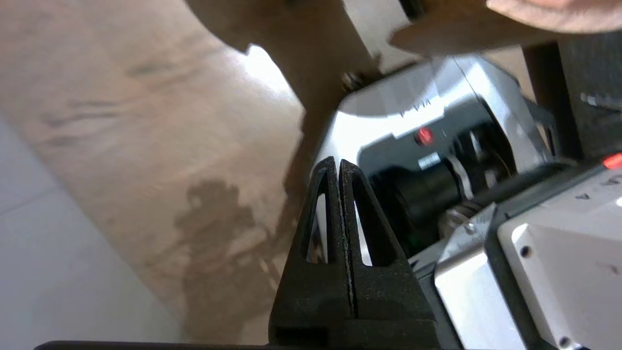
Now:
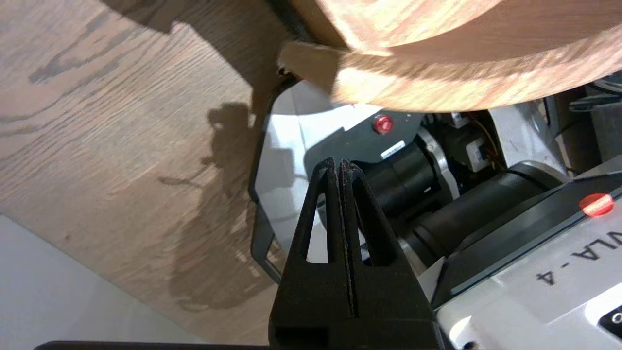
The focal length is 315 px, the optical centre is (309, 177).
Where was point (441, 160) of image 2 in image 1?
[465, 182]
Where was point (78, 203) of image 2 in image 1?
[130, 187]
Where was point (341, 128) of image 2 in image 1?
[390, 133]
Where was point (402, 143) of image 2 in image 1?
[437, 157]
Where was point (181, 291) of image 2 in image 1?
[198, 293]
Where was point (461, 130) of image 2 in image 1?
[481, 159]
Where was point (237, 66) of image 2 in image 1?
[296, 89]
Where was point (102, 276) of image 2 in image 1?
[129, 264]
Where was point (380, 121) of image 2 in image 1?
[422, 133]
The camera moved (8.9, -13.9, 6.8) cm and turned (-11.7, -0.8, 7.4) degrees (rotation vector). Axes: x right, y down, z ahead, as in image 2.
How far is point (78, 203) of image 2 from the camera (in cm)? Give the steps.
In image 1: (130, 187)
Lens distortion: small
Without the rotation = (130, 187) rotated by (11.7, 0.8, -7.4) degrees = (133, 145)
Shift in y = 145 - 203 = -58 px
Pixels from centre = 145 - 177 = -32 px
Depth = (focal length · move down - pixels from centre · move ahead) / shift = (315 · (-13.9) - (-32) · 6.8) / (-58) = (-4378.5 - (-217.6)) / (-58) = -4160.9 / (-58) = 71.7 cm
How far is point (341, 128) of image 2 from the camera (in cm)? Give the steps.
In image 1: (390, 133)
Lens distortion: small
Without the rotation = (390, 133) rotated by (11.7, 0.8, -7.4) degrees = (388, 53)
Shift in y = 53 - 128 = -75 px
Pixels from centre = 53 - 177 = -124 px
Depth = (focal length · move down - pixels from centre · move ahead) / shift = (315 · (-13.9) - (-124) · 6.8) / (-75) = (-4378.5 - (-843.2)) / (-75) = -3535.3 / (-75) = 47.1 cm
